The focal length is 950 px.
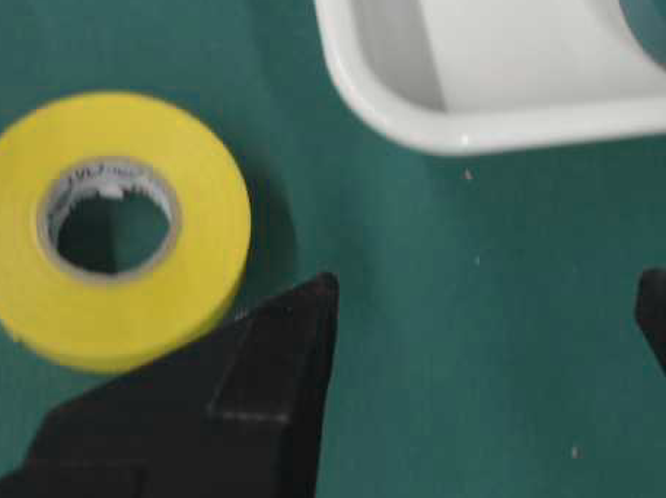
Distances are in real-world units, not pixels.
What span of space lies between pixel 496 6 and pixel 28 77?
0.484 ft

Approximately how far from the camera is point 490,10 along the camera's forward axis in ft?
1.00

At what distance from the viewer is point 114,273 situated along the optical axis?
0.862ft

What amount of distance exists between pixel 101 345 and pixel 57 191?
0.04 m

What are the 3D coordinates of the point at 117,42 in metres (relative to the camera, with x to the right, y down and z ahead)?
(-0.066, -0.063, 0.287)

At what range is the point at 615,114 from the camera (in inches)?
9.86

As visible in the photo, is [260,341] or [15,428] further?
[15,428]

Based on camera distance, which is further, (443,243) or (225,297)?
(443,243)

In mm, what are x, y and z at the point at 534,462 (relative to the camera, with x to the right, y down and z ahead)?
(55, 58, 259)

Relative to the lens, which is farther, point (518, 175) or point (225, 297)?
point (518, 175)

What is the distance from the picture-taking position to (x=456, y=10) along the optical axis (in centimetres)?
30.4

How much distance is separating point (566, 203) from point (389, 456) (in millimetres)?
94

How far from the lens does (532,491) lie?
256mm

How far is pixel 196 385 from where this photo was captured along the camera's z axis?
100 mm

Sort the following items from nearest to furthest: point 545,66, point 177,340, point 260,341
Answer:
point 260,341 < point 177,340 < point 545,66

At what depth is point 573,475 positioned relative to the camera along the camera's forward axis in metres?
0.26

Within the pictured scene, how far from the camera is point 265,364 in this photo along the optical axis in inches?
4.21

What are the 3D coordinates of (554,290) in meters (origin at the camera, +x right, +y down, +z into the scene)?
(0.064, 0.012, 0.277)

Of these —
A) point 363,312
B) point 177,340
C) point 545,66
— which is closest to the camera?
point 177,340

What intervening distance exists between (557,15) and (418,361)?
0.12 m

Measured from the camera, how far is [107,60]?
285mm

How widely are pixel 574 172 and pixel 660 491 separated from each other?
9.6 centimetres
